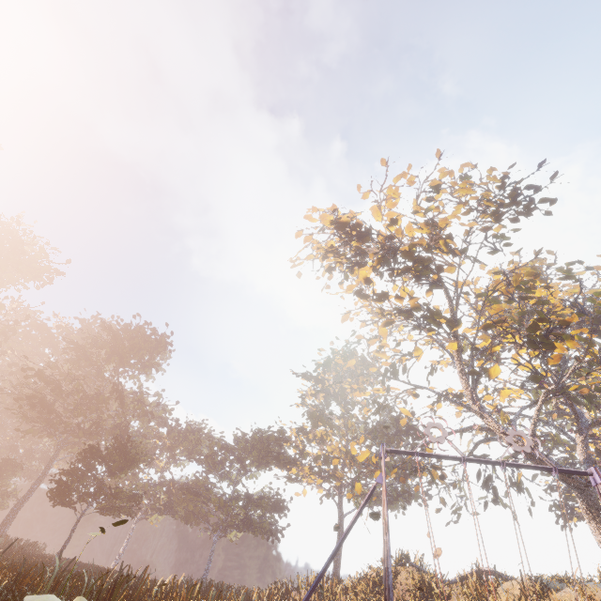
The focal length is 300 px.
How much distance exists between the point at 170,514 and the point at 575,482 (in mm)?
45275

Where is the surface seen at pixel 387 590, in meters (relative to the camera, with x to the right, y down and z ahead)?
(2.18, 7.28, 7.55)

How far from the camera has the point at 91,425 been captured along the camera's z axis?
3206 centimetres

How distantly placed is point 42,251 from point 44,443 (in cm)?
3222

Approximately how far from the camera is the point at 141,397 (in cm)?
3775

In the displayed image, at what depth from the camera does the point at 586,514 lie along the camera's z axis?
64.8 feet

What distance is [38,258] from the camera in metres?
48.5

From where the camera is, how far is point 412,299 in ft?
71.7

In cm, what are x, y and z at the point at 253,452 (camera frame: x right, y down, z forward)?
(-654, 2093, 4147)

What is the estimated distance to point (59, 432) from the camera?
34.2 meters

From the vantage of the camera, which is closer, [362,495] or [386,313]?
[386,313]

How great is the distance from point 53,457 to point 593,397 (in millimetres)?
52896

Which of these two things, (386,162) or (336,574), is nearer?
(386,162)

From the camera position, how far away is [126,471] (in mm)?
24500

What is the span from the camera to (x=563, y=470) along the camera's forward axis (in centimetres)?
891

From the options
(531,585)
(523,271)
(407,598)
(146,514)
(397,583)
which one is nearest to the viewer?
(531,585)

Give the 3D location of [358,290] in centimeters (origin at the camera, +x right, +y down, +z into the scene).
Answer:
(437, -75, 2272)

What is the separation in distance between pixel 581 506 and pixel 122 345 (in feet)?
154

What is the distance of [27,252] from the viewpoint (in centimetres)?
4800

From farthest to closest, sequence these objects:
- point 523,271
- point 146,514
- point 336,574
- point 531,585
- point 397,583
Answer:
point 146,514 → point 336,574 → point 523,271 → point 397,583 → point 531,585

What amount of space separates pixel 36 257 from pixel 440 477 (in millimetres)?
62739

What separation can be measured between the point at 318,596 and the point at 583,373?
26.2 m

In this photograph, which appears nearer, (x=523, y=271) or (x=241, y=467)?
(x=523, y=271)
